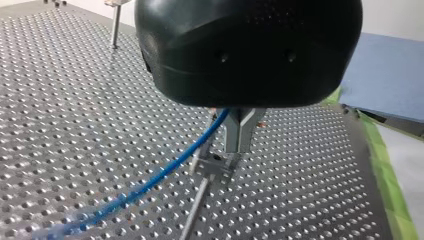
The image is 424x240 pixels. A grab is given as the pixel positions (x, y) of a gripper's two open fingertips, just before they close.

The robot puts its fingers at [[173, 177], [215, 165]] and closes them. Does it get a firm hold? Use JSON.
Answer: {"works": true}

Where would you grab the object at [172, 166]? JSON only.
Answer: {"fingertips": [[171, 158], [203, 156]]}

